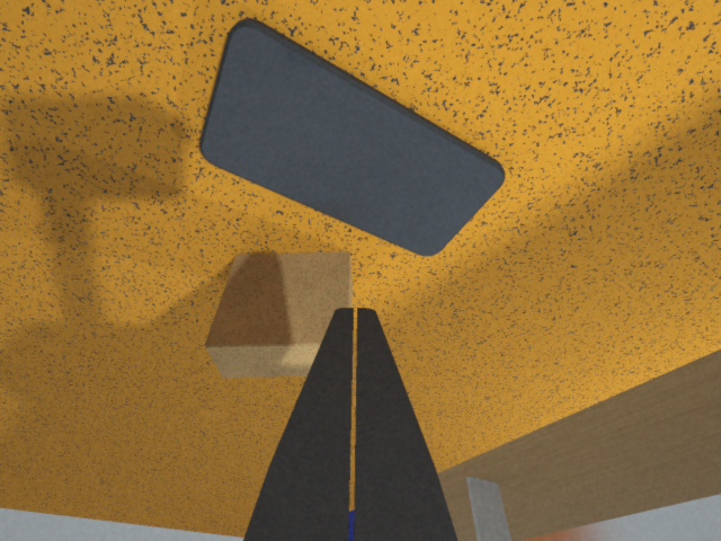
Q1. From the point at (653, 402), how far is the phone @ (340, 143)? Write numbers in words.
A1. two hundred sixty-one centimetres

Q2. What distance is the box @ (277, 312) from the camera at? Write numbers in words.
A2. twenty-two centimetres

Q3. I need to know: is the phone @ (340, 143) over 10 centimetres from the camera? Reply YES or NO.
A3. YES

